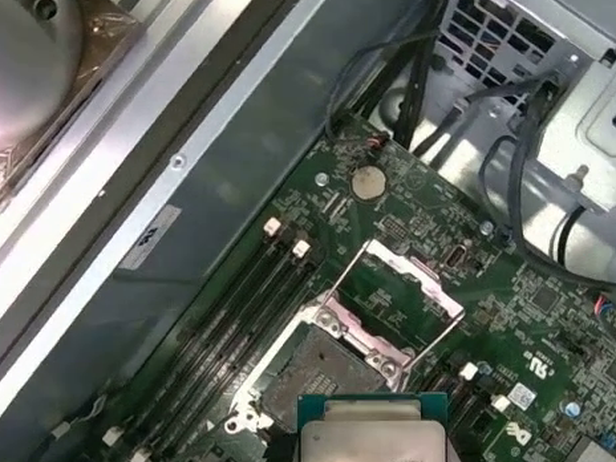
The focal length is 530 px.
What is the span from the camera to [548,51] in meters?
0.25

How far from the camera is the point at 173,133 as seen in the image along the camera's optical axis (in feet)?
0.55

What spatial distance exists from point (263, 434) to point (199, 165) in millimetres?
186

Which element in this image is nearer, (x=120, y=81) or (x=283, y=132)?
(x=283, y=132)

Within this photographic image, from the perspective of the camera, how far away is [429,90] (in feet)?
1.09

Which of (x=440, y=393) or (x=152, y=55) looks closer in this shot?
(x=440, y=393)

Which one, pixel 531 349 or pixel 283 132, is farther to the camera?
pixel 531 349

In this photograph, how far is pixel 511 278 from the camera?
29.9 centimetres

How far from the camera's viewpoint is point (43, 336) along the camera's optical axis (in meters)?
0.17

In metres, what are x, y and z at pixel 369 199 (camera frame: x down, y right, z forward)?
(-0.018, 0.036, 0.308)

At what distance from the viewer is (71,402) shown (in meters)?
0.27

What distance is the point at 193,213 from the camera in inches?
9.01

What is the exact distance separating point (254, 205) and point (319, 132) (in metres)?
0.06

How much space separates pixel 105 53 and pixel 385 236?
214 mm

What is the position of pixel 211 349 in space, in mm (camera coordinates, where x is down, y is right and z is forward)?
(69, -56, 308)

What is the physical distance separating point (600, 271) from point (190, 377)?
0.833ft

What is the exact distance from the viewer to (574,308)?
294mm
